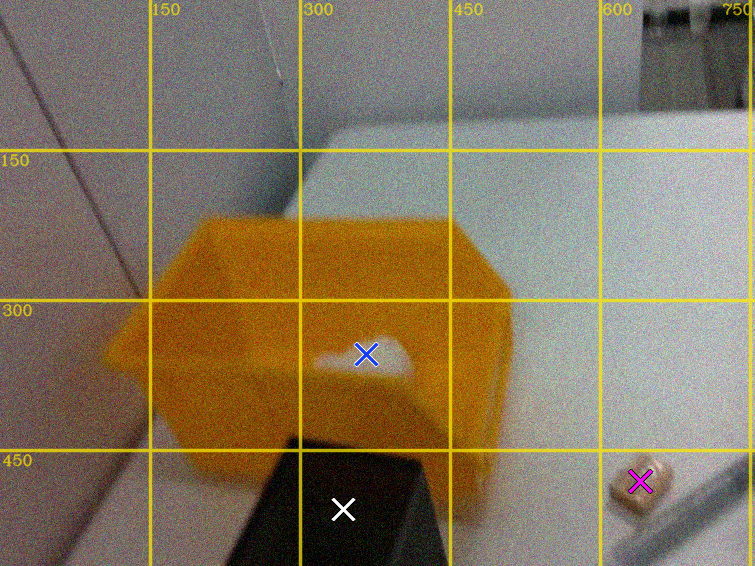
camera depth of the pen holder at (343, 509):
0.37 metres
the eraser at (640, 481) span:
0.03 metres
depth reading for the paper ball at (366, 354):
0.48 metres
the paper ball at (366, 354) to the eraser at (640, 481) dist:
0.18 metres
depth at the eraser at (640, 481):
0.41 metres
